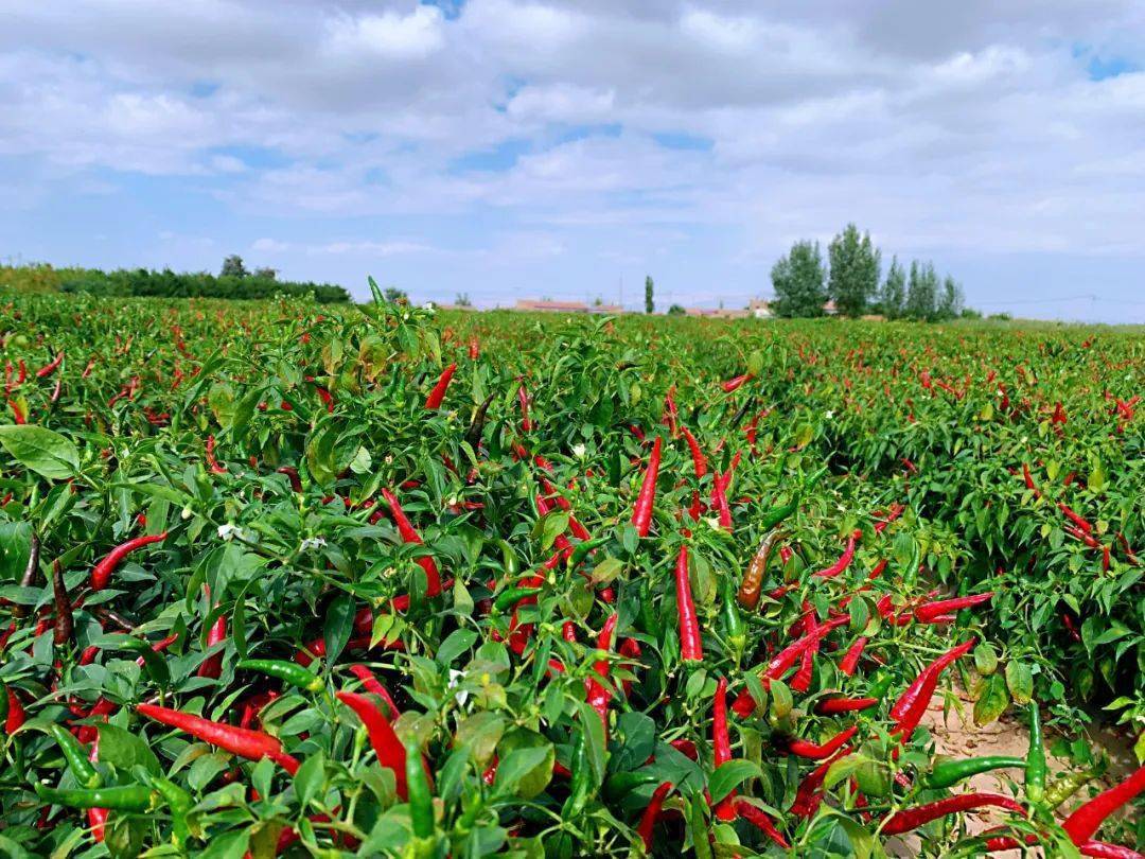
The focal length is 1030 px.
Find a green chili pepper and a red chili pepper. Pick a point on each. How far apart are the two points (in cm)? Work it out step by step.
Green chili pepper: at (101, 798), depth ~ 70.8 cm
Red chili pepper: at (224, 735), depth ~ 72.5 cm
Gap in the image plane ~ 8.7 cm
Depth gap = 72.5 - 70.8 = 1.7 cm
Total distance = sqrt(gap in the image plane**2 + depth gap**2) = sqrt(8.7**2 + 1.7**2) = 8.9 cm
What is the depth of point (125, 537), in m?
0.779
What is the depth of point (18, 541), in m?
0.749
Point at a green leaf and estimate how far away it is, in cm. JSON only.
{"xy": [338, 626], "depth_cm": 74.6}
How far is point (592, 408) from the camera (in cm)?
86.4
